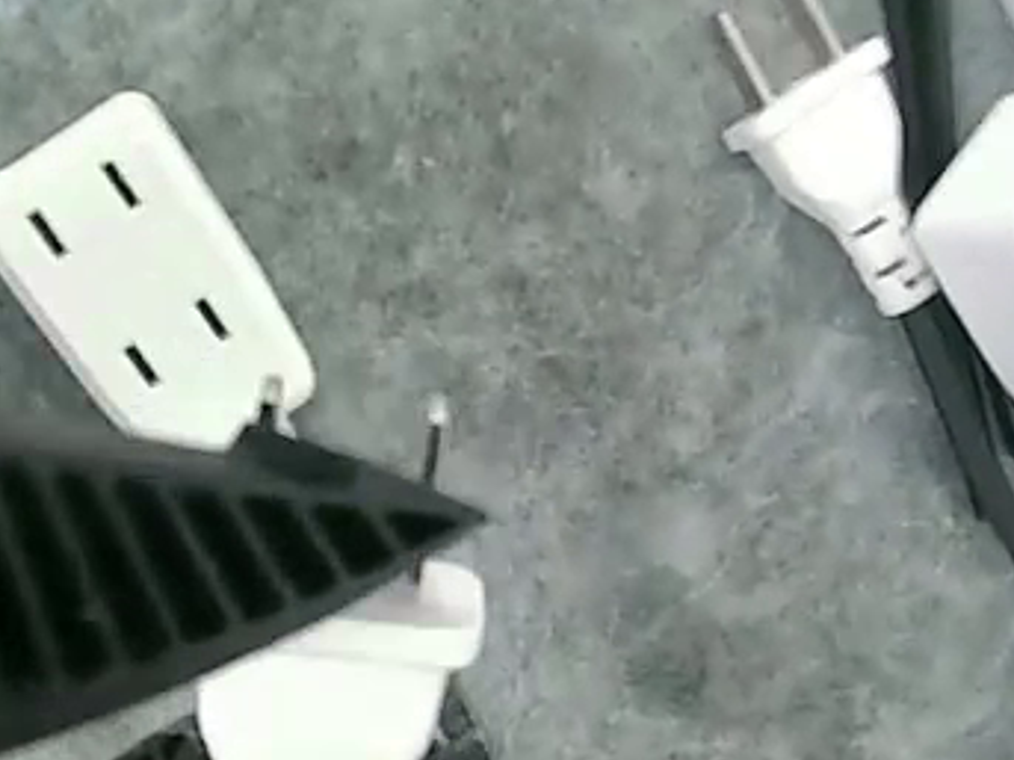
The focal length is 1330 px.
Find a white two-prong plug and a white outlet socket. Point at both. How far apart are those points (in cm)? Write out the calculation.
White two-prong plug: at (305, 746), depth: about 12.2 cm
White outlet socket: at (137, 273), depth: about 18.5 cm
Difference across the image: about 6.3 cm
Depth difference = 18.5 - 12.2 = 6.3 cm
Total distance = sqrt(difference across the image^2 + depth difference^2) = sqrt(6.3^2 + 6.3^2) = 8.9 cm
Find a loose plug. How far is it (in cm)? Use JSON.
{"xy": [835, 122], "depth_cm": 19.8}
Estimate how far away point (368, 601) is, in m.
0.119
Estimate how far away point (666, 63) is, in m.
0.204
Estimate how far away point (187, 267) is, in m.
0.185
